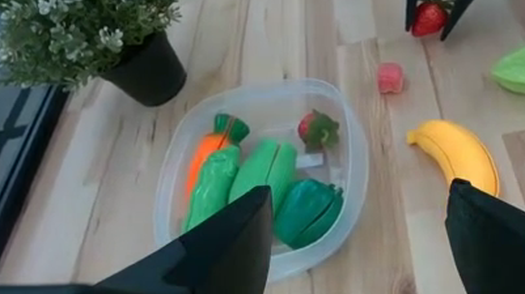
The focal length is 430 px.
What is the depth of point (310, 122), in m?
0.362
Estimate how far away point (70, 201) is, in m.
0.439
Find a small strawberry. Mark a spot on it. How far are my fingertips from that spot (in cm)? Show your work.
Where the fingertips would meet: at (356, 202), depth: about 11.0 cm
Small strawberry: at (317, 126), depth: about 35.9 cm
Forward = object depth - fingertip depth = 35.9 - 11.0 = 24.9 cm
Right of the fingertips: about -1.0 cm
Down from the fingertips: about -2.1 cm
Distance = sqrt(forward^2 + right^2 + down^2) = sqrt(24.9^2 + (-1.0)^2 + (-2.1)^2) = 25.0 cm
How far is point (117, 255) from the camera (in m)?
0.384
